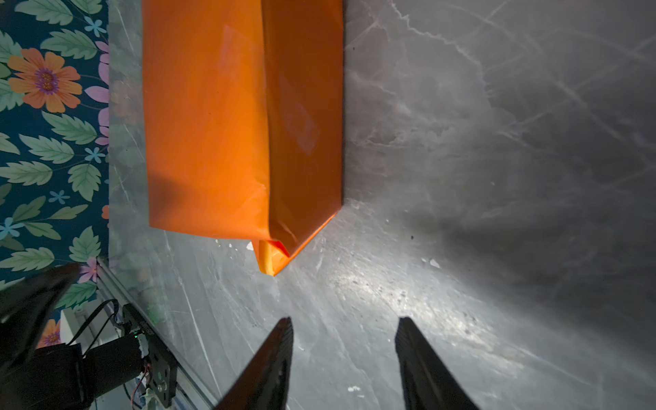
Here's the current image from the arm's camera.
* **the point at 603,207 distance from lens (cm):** 9.7
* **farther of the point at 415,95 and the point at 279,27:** point at 415,95
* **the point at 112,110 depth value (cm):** 45.0
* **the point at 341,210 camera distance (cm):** 16.9
